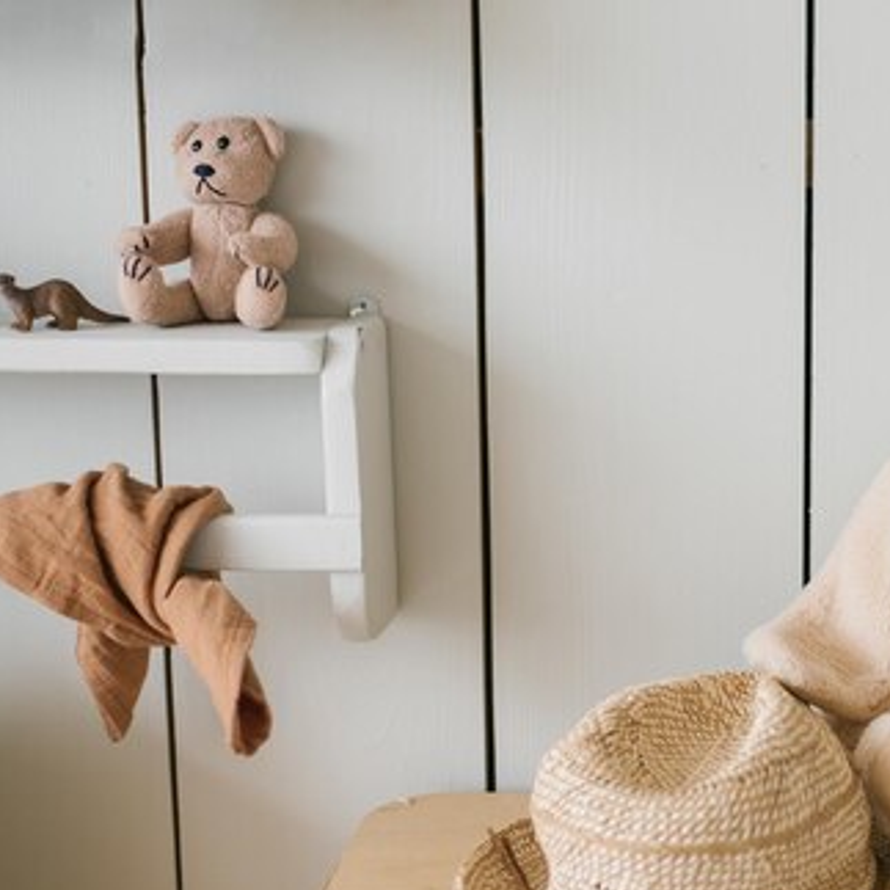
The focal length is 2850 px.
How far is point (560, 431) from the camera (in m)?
1.517
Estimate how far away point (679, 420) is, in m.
1.513
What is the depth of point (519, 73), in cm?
147.9
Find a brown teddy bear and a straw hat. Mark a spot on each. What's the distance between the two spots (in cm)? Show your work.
Brown teddy bear: pixel (216, 232), depth ≈ 145.6 cm
Straw hat: pixel (692, 850), depth ≈ 128.9 cm
Offset across the image ≈ 39.0 cm
Depth offset = 145.6 - 128.9 = 16.7 cm
Straight-line distance = √(offset across the image² + depth offset²) = √(39.0² + 16.7²) = 42.4 cm
